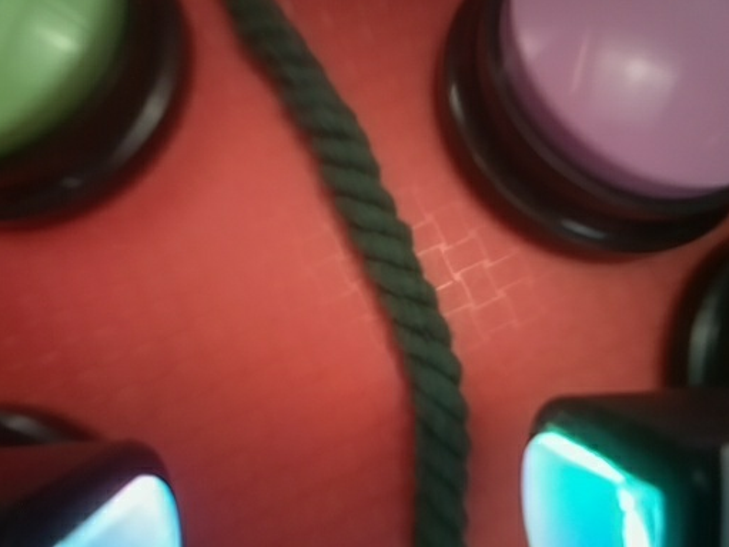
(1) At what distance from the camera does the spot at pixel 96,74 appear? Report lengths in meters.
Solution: The camera is 0.096 m from the spot at pixel 96,74.
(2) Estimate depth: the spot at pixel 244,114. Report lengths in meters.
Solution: 0.122 m, roughly.
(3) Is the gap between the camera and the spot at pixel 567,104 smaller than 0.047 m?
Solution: no
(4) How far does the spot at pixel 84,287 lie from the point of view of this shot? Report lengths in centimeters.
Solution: About 11.2 cm from the camera.
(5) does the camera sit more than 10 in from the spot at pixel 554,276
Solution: no
